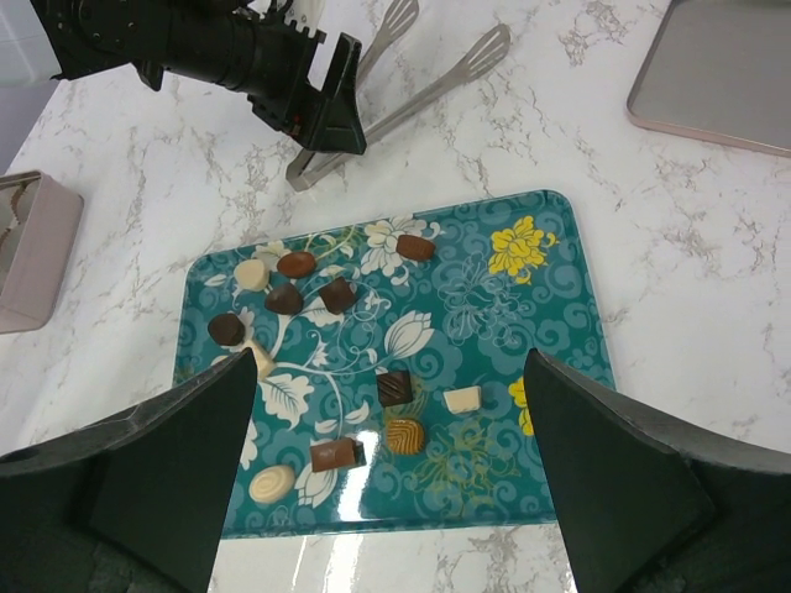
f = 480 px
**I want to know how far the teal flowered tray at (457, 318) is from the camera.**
16.1 inches.

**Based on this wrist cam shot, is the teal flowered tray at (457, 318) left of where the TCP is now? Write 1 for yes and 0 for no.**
0

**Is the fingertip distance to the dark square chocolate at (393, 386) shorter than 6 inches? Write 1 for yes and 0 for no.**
0

